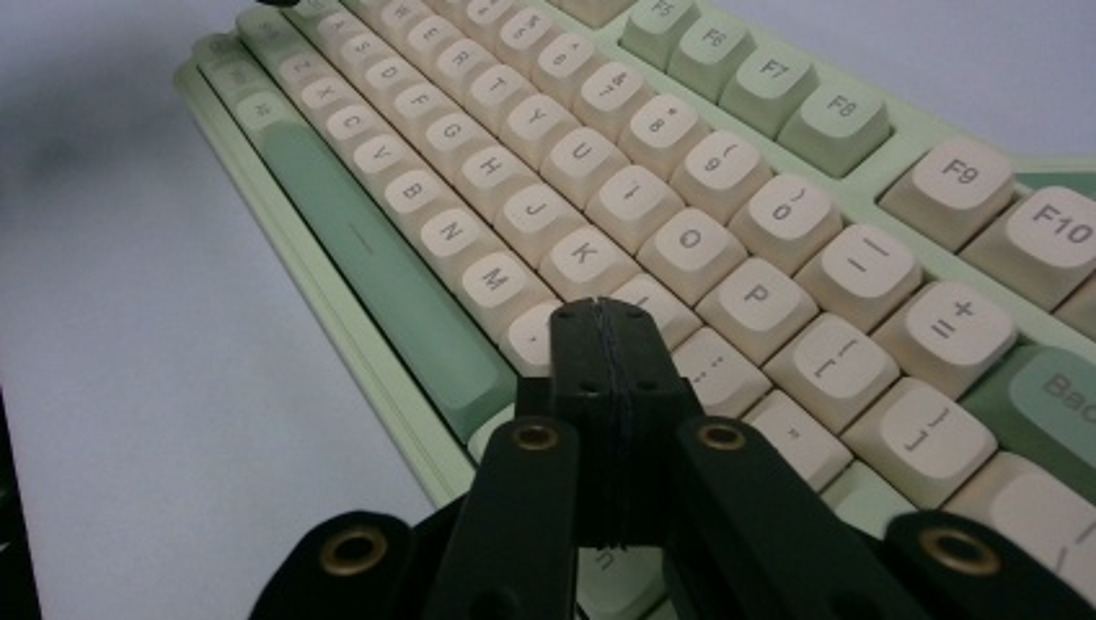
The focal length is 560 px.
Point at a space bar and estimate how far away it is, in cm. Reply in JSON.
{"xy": [461, 373], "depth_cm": 12.0}
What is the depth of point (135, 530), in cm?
14.4
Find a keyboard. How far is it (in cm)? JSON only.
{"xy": [500, 158], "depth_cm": 14.6}
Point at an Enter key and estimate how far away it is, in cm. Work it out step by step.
Pixel: (1032, 401)
Edge pixels: (1025, 457), (1086, 361)
Size in pixels = sqrt((1086 - 1025)^2 + (457 - 361)^2) = 114 px
Actual size ≈ 1.9 cm
Depth = focal length * actual size / size in pixels = 560 * 1.9 / 114 = 9.3 cm
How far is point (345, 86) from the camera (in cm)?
17.5
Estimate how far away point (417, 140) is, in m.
0.16
